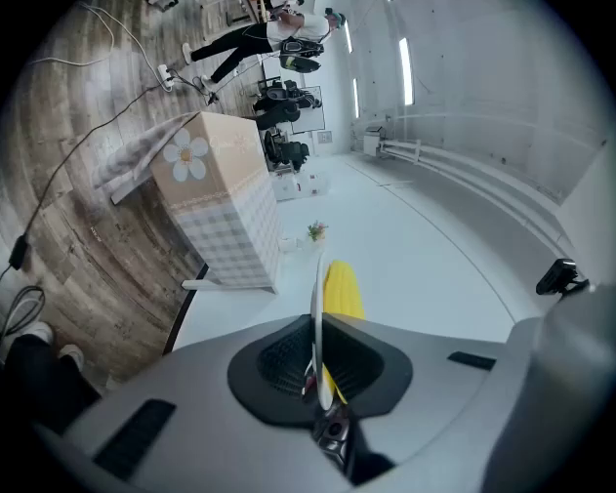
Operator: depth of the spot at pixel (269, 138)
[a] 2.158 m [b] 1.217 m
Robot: a
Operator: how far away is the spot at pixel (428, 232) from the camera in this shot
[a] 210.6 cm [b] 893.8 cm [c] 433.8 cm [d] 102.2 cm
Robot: d
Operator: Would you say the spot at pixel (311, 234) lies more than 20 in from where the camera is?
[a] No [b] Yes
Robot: b
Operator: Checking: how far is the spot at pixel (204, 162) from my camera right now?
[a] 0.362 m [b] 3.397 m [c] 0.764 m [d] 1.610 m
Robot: a
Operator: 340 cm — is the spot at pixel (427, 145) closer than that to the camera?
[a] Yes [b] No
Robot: a
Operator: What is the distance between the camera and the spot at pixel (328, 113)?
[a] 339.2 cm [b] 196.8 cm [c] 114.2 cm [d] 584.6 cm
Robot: a
